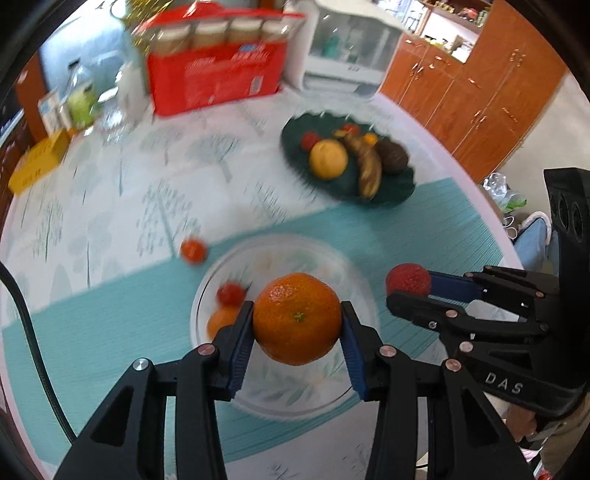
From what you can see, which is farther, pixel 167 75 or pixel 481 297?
pixel 167 75

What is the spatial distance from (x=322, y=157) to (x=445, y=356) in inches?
12.75

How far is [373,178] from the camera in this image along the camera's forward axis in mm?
302

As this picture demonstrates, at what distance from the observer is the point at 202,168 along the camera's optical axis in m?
0.300

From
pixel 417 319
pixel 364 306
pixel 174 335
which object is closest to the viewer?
pixel 417 319

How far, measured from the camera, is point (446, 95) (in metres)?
1.190

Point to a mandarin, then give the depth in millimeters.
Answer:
(297, 318), 94 millimeters

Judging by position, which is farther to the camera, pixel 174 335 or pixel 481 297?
pixel 174 335

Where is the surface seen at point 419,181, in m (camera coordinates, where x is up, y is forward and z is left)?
(0.136, 0.388, -0.250)

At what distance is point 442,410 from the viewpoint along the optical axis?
0.048 metres

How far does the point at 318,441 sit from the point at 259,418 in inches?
2.66

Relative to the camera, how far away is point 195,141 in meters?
0.326

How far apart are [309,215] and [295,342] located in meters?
0.220

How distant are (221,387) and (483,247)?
0.511m

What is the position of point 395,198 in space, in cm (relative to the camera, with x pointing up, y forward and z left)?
(7.9, 31.2, -15.5)

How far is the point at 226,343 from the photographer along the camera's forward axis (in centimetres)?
8.2

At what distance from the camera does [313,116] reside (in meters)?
0.378

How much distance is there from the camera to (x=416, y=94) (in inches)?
56.43
